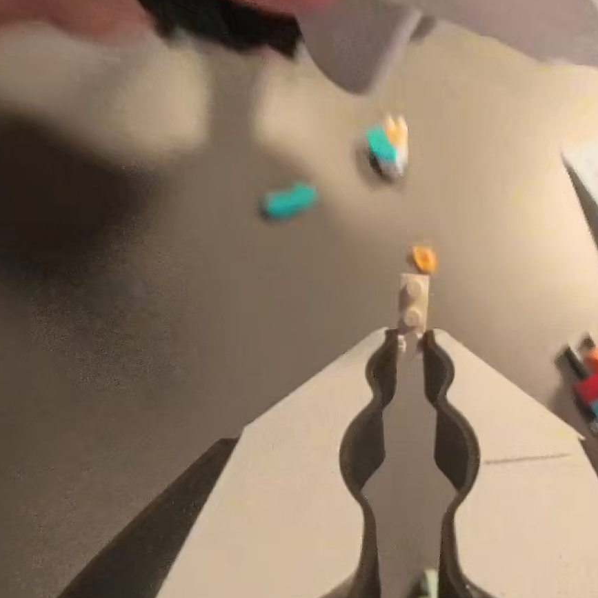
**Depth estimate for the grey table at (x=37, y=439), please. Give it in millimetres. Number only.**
204

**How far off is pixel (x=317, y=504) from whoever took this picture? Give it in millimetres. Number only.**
81

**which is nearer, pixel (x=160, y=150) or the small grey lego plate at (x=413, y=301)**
small grey lego plate at (x=413, y=301)

